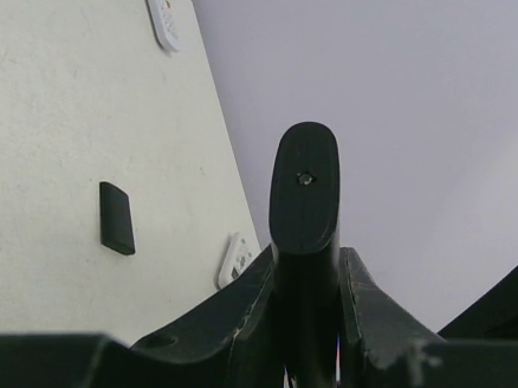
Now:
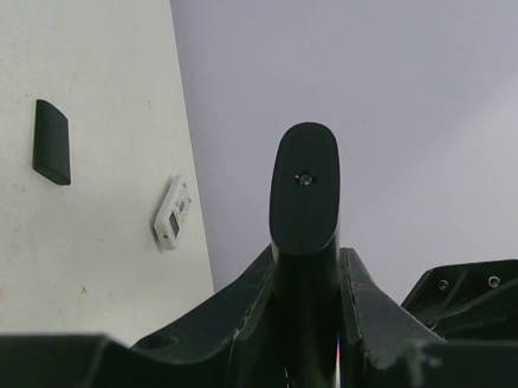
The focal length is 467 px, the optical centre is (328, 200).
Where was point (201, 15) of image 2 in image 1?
[241, 82]
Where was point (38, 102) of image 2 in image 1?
[101, 184]
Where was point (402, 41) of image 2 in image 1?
[434, 71]
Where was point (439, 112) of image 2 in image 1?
[482, 133]
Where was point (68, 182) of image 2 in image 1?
[133, 252]
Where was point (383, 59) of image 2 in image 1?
[418, 91]
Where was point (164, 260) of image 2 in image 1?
hidden
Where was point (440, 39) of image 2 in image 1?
[471, 62]
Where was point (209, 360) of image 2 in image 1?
on the gripper
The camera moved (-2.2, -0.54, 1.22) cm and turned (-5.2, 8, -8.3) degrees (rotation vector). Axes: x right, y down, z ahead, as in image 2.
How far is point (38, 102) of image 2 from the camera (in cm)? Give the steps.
Same point in image 1: (101, 184)
Lens distortion: small
Corrected for the turn = (101, 184) rotated by (5.2, -8, 8.3) degrees = (20, 97)
Shift in x = 20 - 38 = -18 px
Pixels from centre = 20 - 328 = -308 px
Depth = (focal length × move right - pixels from centre × move ahead) / shift = (467 × (-2.2) - (-308) × 1.22) / (-18) = (-1027.4 - (-375.76)) / (-18) = -651.64 / (-18) = 36.2 cm
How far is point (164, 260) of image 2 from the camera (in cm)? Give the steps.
Same point in image 1: hidden, so can't triangulate
Estimated depth ≈ 60.0 cm
